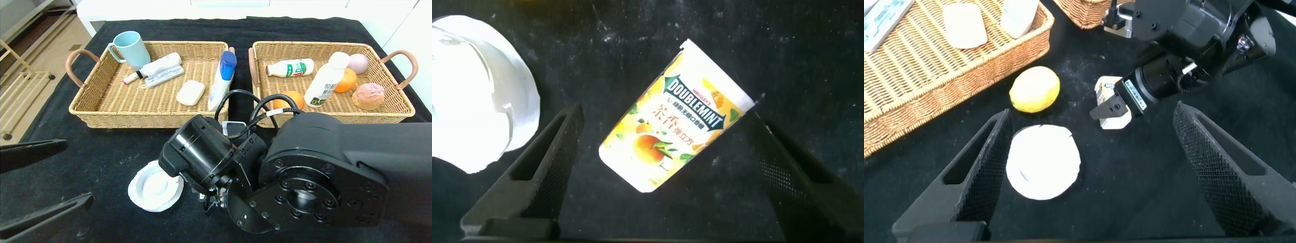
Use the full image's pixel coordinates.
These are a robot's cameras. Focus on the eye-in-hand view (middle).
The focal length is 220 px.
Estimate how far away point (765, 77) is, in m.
0.129
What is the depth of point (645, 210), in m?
0.185
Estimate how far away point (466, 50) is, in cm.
12.5
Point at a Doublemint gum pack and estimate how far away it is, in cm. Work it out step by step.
Location: (672, 125)
Edges: (620, 175), (722, 70)
Size in the image = sqrt((722 - 620)^2 + (175 - 70)^2) = 146 px
True size ≈ 7.9 cm
Distance = focal length * true size / size in the image = 220 * 7.9 / 146 = 11.9 cm
